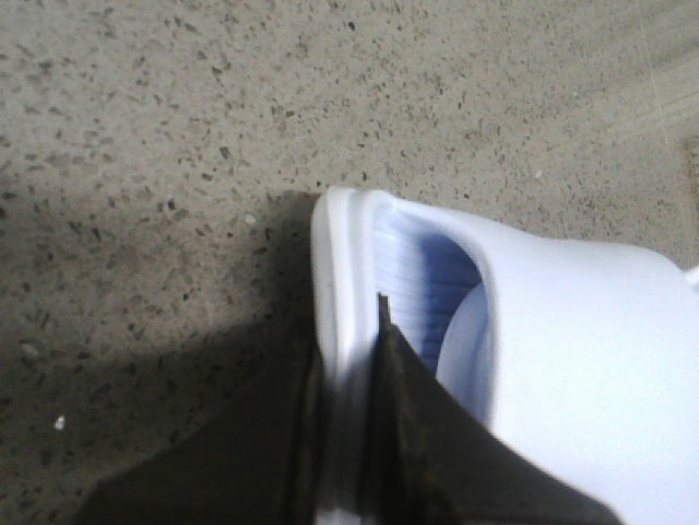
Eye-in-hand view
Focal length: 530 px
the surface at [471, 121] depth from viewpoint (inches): 8.4
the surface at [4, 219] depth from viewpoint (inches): 4.1
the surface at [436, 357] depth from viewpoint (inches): 6.6
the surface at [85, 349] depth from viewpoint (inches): 4.2
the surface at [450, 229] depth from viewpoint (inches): 6.1
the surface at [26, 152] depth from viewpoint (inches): 4.3
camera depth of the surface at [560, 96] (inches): 10.5
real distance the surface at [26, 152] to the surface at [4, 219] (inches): 0.6
